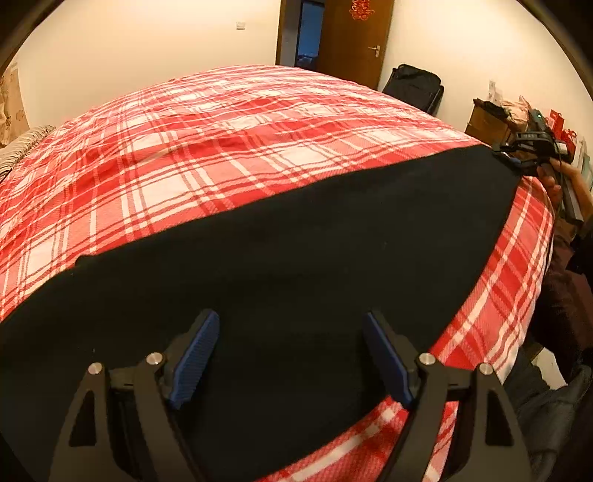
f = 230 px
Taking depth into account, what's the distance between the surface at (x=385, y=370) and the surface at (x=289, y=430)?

5.3 centimetres.

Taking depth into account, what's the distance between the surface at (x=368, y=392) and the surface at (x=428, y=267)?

10.1 centimetres.

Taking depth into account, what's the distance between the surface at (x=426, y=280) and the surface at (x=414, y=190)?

10.6 centimetres.

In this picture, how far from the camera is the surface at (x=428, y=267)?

14.8 centimetres.

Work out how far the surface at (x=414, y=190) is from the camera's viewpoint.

20.0 centimetres.

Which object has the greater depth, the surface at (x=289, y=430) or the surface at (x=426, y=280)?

The surface at (x=426, y=280).

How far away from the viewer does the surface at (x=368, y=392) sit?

9.9 centimetres.

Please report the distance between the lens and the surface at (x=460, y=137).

41.5 centimetres.

